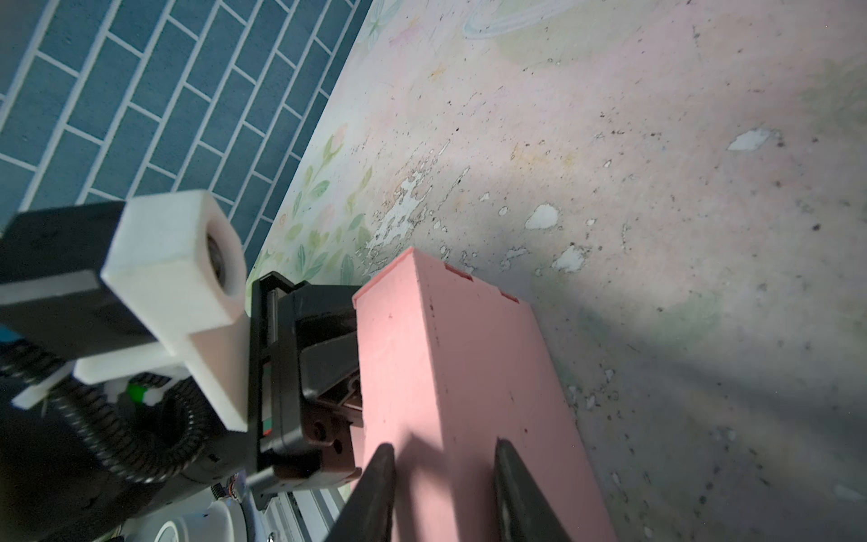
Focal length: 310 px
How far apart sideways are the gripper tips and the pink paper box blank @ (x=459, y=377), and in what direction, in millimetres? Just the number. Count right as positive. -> +7
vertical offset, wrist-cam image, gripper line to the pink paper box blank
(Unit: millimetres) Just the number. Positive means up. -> +14
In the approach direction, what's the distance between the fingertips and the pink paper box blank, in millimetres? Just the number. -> 18
